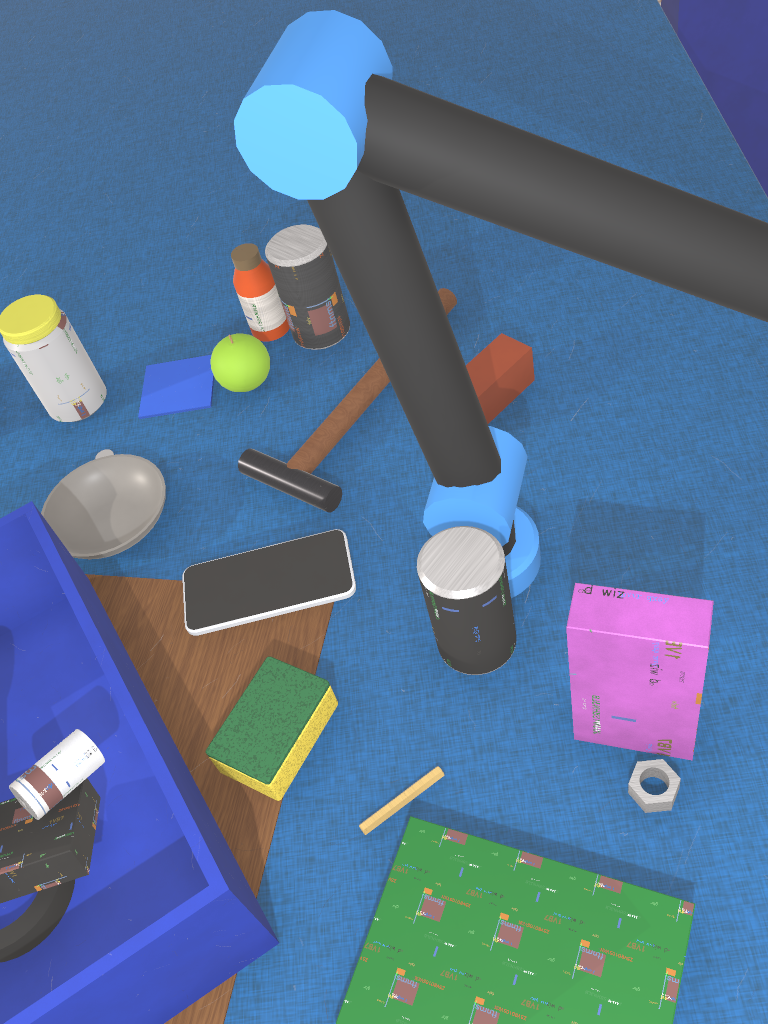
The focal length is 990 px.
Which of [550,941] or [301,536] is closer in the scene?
[550,941]

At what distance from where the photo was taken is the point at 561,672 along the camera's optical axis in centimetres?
79.9

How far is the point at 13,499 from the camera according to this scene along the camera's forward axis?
3.395ft

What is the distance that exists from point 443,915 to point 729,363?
23.47 inches

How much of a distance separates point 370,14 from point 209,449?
909 mm

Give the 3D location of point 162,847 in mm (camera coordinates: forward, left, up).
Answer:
(763, 170, -258)

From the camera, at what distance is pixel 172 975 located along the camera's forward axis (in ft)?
2.12

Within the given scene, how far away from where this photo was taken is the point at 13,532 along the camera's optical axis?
853mm

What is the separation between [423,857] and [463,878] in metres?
0.03

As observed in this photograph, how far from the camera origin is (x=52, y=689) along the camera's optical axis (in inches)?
34.33

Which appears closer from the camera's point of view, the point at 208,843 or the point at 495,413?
the point at 208,843

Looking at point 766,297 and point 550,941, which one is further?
point 550,941

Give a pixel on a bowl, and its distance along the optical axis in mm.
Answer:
[106,505], 1000 mm

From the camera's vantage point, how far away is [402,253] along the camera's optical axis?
60.8 centimetres

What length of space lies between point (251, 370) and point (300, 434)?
0.287 feet

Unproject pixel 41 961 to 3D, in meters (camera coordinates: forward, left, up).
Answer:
(0.725, 0.250, -0.329)

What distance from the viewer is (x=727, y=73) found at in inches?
66.45

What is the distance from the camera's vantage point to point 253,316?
3.580 feet

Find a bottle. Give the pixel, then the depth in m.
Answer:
(258,294), 1.066 m
